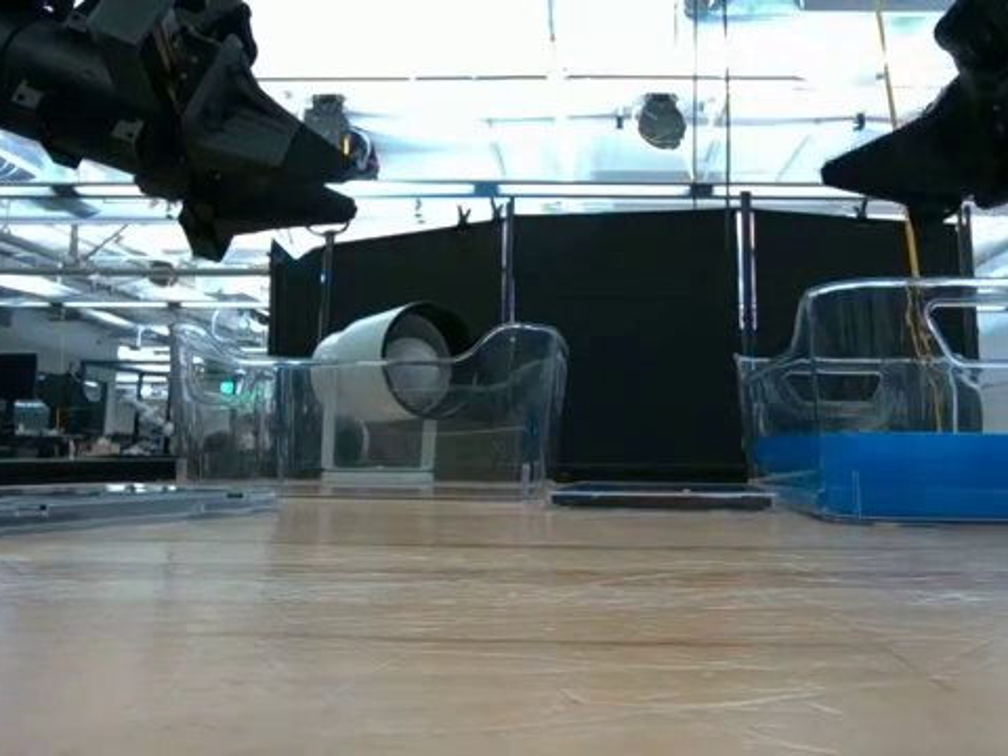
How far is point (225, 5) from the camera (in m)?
0.345
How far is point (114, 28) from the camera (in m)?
0.254
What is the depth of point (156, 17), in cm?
26.4
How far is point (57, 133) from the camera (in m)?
0.321
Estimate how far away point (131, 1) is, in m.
0.259
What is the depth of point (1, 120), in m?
0.321
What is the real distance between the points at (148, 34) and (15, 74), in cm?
9.9
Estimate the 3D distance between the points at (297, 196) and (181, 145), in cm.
7.4
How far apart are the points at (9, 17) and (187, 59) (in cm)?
9.0
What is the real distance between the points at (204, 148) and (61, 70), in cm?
7.6
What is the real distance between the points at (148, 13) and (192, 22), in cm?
9.0
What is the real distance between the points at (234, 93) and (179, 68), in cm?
2.7
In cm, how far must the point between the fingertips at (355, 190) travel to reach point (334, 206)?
2.1
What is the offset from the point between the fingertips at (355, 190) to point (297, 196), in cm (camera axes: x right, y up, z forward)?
-3.6, 0.0, 1.1
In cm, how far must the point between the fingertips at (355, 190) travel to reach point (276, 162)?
4.7
